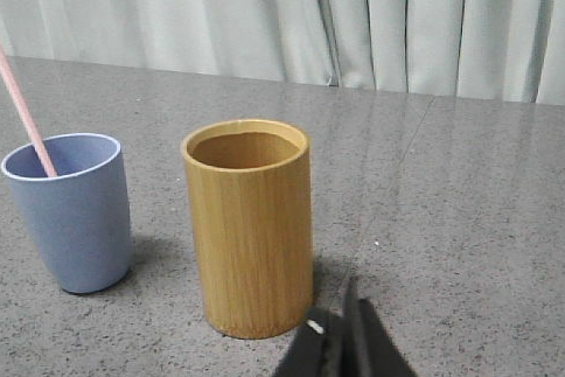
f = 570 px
Input: Would you mind estimating how wide the tan bamboo holder is? Use inches. Just the number.
Output: 3.0
Input: How far is the blue cup from me, looking through this camera? Use inches. Just the number.
Output: 15.5
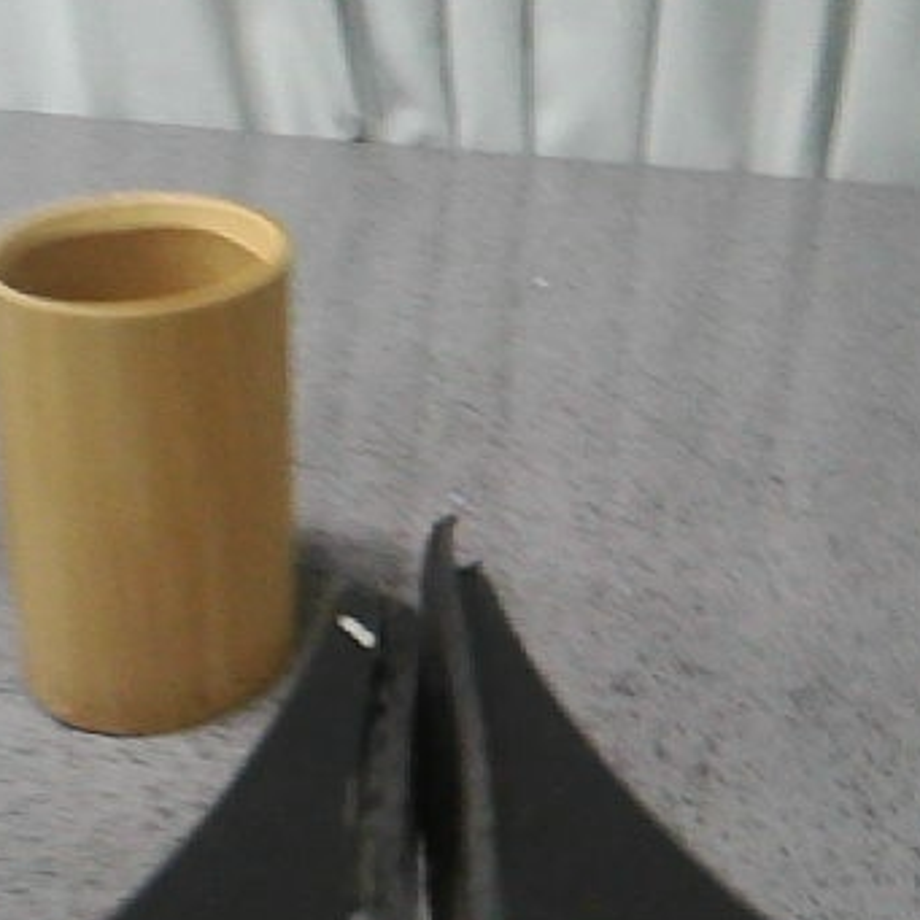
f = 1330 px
Input: How far is the tan bamboo holder from me, looking through this camera? Use inches. Just the number.
Output: 12.3
